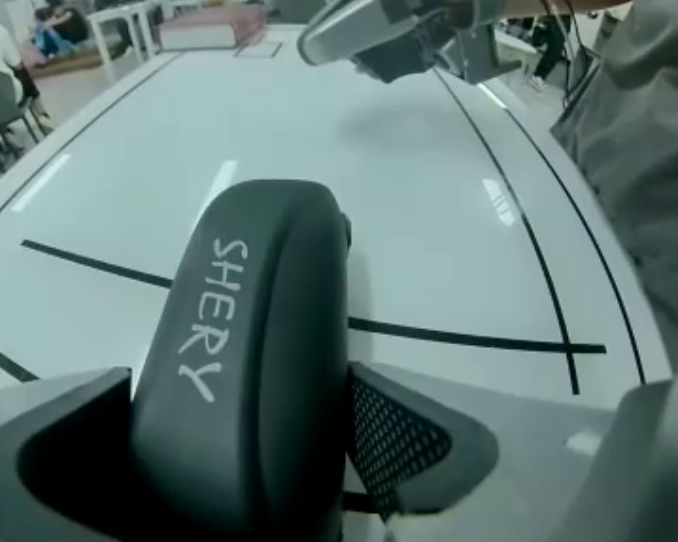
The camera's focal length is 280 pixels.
The 3D distance between pixel (36, 237) and the case at (252, 380) comes to 201mm.
The z-distance from the camera to the case at (252, 380) is 68mm.
The distance between the lens and pixel (456, 63) is 192mm.
In this image, the depth of pixel (36, 237) is roughly 126mm.
In this image, the depth of pixel (99, 359) is roughly 105mm.
Pixel (276, 329) and pixel (63, 289) differ in depth, and the closer of them is pixel (276, 329).
Pixel (471, 138) appears at a camera distance of 276mm.
